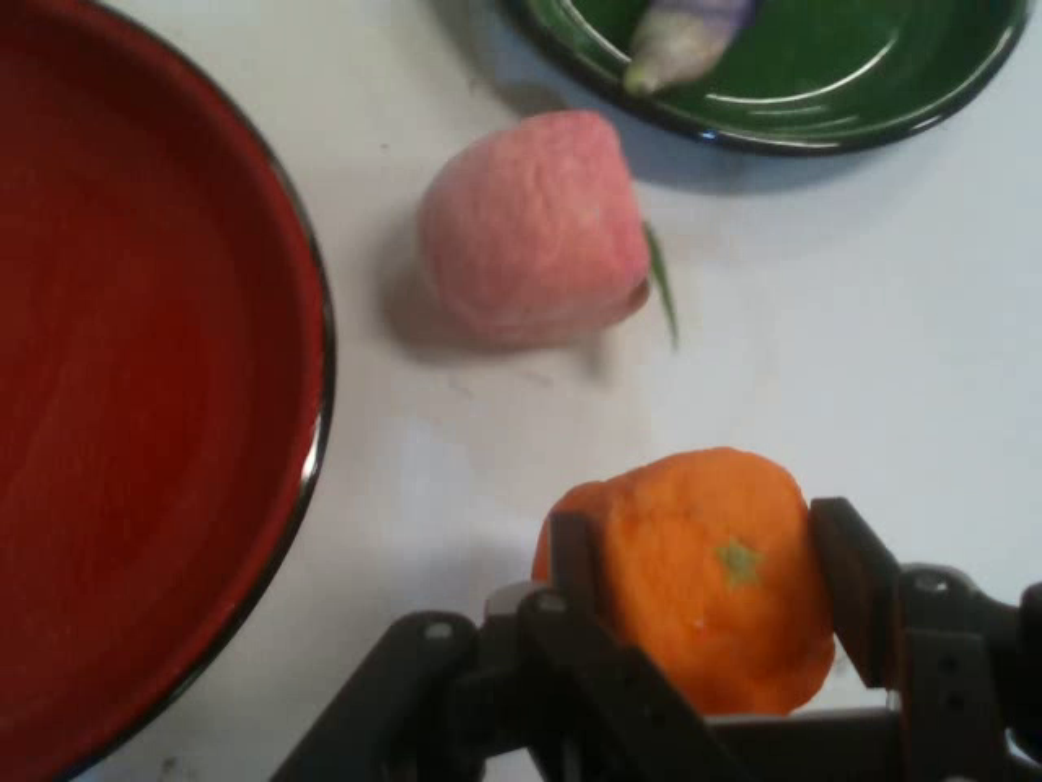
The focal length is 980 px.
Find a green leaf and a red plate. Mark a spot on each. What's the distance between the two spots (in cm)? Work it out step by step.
Green leaf: pixel (661, 282), depth ≈ 32.9 cm
Red plate: pixel (148, 409), depth ≈ 29.0 cm
Offset in the image plane ≈ 16.1 cm
Depth offset = 32.9 − 29.0 = 3.9 cm
Straight-line distance = √(offset in the image plane² + depth offset²) = √(16.1² + 3.9²) = 16.6 cm
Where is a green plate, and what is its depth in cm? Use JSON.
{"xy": [912, 90], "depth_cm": 35.3}
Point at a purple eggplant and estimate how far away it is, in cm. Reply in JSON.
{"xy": [684, 33], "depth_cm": 32.0}
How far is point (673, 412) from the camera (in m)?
0.33
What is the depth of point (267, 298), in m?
0.29
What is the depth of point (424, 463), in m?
0.31
